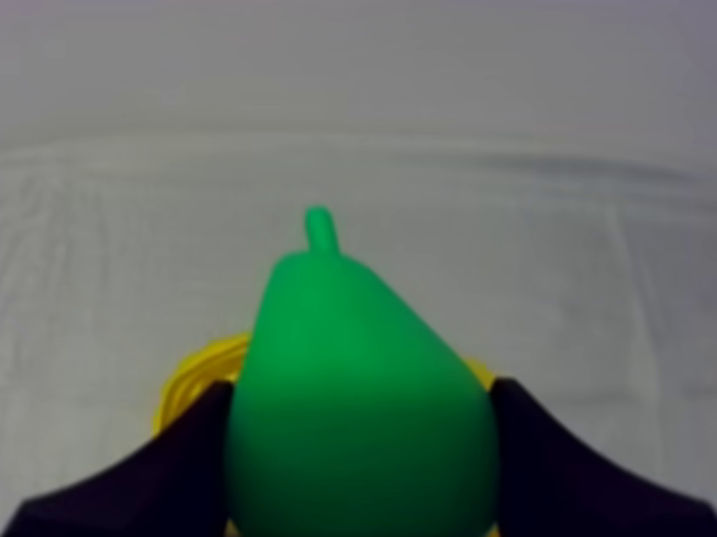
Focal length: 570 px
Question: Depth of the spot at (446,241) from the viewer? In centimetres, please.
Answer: The spot at (446,241) sits about 43.1 cm away.

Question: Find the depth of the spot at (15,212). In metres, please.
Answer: I'd estimate 0.397 m.

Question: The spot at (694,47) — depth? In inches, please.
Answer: It's 15.3 in away.

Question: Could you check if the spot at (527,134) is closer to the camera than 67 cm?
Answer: yes

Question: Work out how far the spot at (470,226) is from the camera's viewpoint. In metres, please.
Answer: Somewhere near 0.440 m.

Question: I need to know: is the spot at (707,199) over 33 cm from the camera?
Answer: yes

